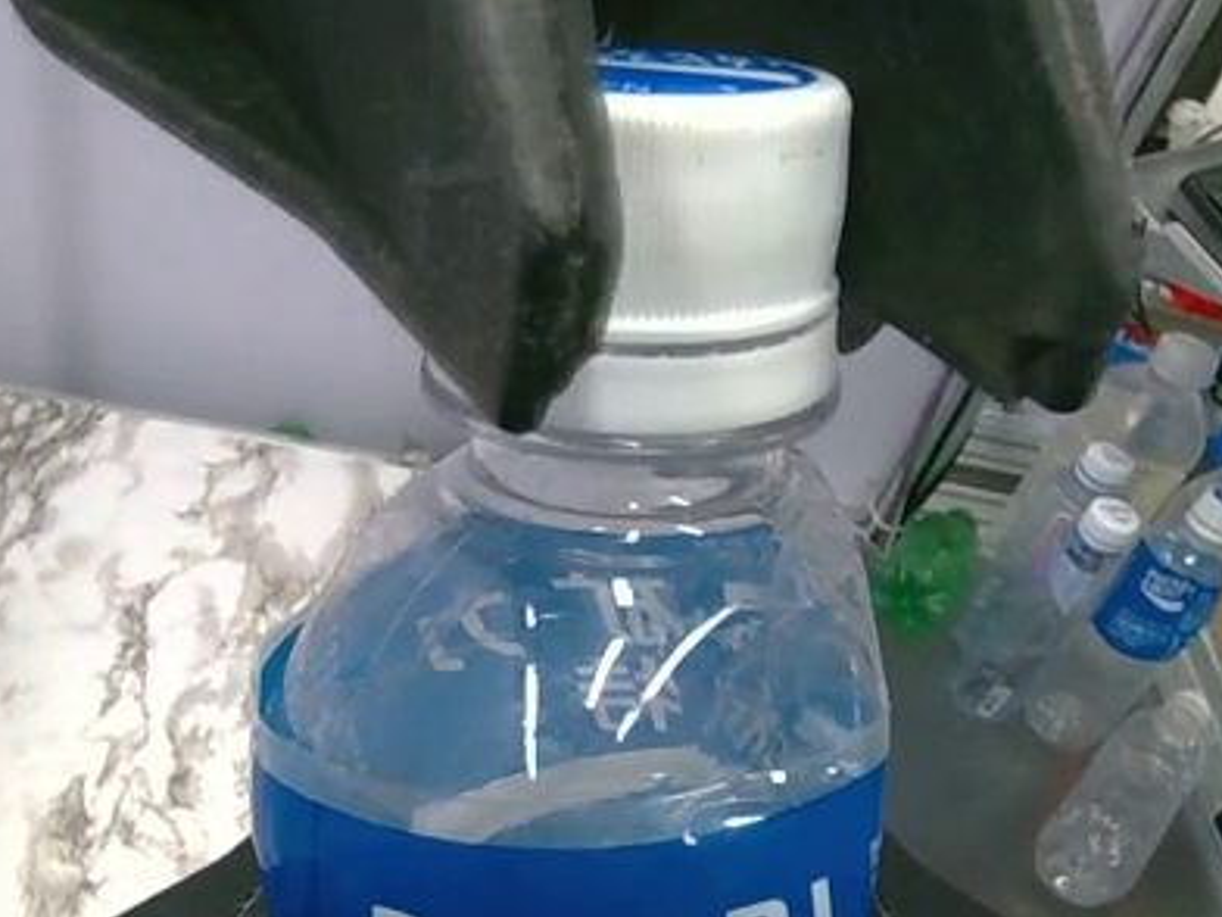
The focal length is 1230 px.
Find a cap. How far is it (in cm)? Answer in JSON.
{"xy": [727, 138], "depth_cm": 7.6}
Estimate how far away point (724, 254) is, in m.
0.08
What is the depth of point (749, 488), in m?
0.10
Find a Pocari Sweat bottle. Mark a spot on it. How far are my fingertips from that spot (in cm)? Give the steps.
Where the fingertips would meet: pixel (587, 791), depth ~ 14.9 cm
Pocari Sweat bottle: pixel (575, 715), depth ~ 8.7 cm
Forward = object depth - fingertip depth = 8.7 - 14.9 = -6.2 cm
Right of the fingertips ~ 0.2 cm
Down from the fingertips ~ -1.3 cm
Distance = sqrt(forward**2 + right**2 + down**2) = sqrt((-6.2)**2 + 0.2**2 + (-1.3)**2) = 6.3 cm
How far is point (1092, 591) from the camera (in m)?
0.79
